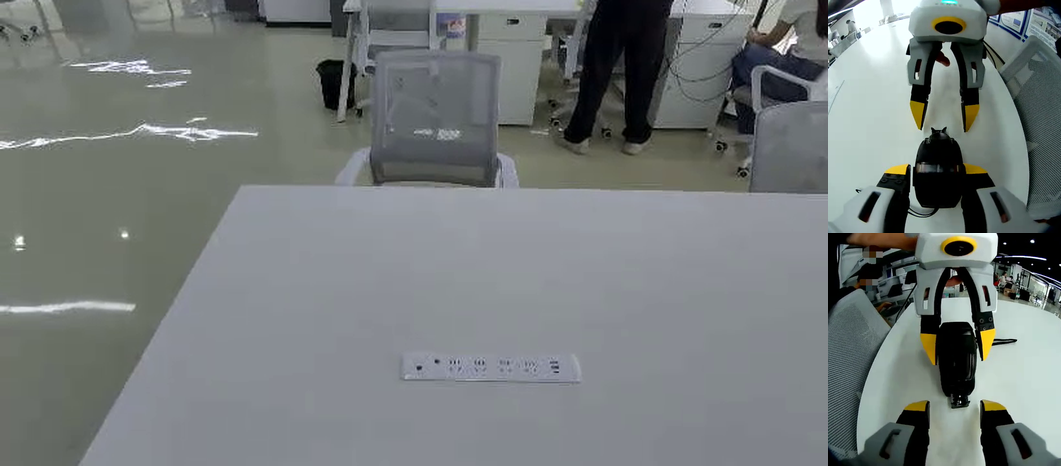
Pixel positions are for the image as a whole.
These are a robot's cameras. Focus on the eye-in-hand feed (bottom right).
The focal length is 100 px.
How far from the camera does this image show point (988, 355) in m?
0.190

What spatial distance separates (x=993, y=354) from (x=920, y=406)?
16.6 centimetres

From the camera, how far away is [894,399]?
0.138 m

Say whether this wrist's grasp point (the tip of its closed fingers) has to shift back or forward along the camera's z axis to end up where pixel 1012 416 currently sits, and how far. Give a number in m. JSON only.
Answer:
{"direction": "back", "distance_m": 0.023}

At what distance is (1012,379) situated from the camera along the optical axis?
0.469 ft

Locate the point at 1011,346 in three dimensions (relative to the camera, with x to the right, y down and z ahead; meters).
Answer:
(0.155, -0.007, 0.201)

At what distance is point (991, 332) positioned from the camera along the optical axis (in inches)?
4.65

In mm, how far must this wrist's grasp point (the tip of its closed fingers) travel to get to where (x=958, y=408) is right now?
15

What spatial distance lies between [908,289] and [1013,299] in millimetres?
3941

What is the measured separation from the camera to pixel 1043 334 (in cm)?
23.5

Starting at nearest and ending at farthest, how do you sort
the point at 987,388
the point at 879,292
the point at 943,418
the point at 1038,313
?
the point at 943,418 < the point at 987,388 < the point at 1038,313 < the point at 879,292

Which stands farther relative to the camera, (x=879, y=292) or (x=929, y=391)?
(x=879, y=292)

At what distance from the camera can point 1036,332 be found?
0.804 feet

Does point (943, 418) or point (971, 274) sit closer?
point (971, 274)

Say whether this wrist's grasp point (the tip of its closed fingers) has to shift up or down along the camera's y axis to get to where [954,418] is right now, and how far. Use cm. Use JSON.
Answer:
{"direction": "down", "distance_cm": 2.6}

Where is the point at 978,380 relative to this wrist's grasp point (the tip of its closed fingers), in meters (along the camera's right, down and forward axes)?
(0.036, -0.016, 0.031)

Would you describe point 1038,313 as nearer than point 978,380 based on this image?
No

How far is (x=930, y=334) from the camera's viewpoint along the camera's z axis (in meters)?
0.123

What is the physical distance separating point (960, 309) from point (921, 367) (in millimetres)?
279

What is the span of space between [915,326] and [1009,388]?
0.938ft

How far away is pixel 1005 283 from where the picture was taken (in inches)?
122.81

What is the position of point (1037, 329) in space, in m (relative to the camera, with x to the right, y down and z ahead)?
(0.333, -0.078, 0.257)

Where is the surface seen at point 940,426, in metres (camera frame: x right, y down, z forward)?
(-0.009, 0.100, 0.106)

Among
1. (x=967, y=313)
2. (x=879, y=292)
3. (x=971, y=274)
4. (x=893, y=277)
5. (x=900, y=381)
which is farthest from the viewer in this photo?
(x=879, y=292)

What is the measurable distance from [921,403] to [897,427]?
4.3 cm

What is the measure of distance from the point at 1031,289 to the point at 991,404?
6.005 metres

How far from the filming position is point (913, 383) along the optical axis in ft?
0.523
